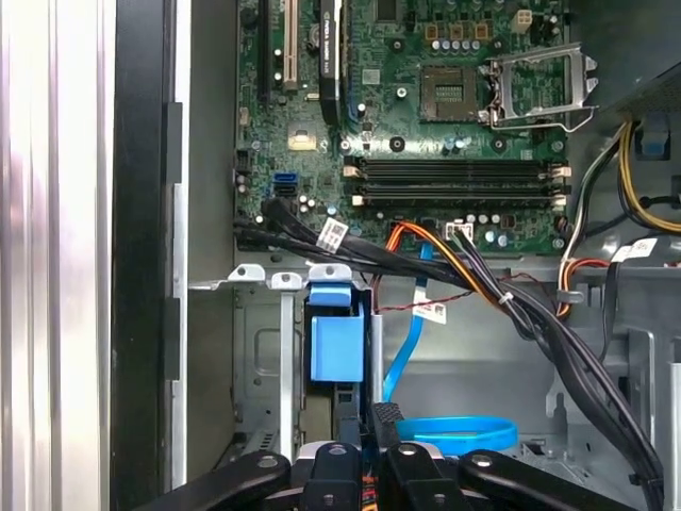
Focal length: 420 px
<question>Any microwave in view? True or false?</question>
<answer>false</answer>
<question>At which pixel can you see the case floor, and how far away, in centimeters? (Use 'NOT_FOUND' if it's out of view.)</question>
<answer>490,371, 32.6 centimeters</answer>
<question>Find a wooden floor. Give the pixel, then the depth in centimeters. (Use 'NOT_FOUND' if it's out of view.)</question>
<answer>NOT_FOUND</answer>
